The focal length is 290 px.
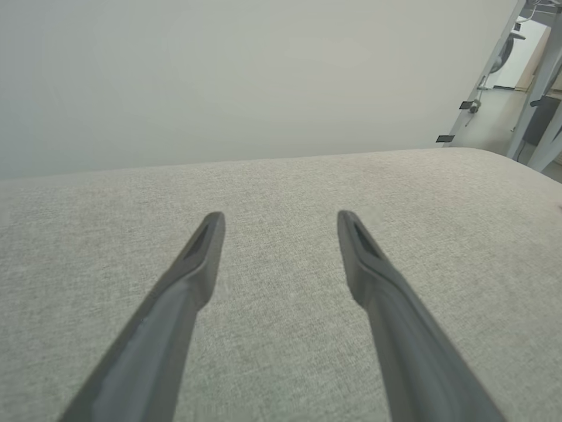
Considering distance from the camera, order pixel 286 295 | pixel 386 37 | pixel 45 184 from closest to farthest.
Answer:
1. pixel 286 295
2. pixel 45 184
3. pixel 386 37

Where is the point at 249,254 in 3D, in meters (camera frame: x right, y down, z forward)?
(-0.022, 0.030, 0.196)

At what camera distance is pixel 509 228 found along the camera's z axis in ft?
0.948

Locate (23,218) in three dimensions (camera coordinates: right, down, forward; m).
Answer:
(-0.182, 0.005, 0.189)

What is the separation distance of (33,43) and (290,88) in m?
0.385

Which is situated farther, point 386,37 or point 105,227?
point 386,37

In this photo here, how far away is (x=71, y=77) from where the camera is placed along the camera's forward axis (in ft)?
1.241

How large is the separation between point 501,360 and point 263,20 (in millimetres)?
491

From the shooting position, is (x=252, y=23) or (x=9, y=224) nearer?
(x=9, y=224)

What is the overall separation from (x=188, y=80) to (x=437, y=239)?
413 mm

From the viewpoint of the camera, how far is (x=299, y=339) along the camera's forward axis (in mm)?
154

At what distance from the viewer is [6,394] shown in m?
0.109

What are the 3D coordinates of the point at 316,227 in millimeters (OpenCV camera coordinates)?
(28, 13, 233)

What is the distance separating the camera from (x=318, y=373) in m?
0.142

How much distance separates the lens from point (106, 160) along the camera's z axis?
46.8 cm

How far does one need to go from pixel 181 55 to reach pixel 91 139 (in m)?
0.197

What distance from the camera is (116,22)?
36.1 centimetres

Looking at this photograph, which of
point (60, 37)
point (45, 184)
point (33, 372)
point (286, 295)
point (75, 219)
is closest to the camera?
point (33, 372)

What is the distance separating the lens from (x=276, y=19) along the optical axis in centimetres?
43.6

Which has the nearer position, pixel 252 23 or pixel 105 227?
pixel 105 227

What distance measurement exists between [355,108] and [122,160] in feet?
1.537

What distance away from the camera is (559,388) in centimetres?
16.0

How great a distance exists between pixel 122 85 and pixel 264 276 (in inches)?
15.60
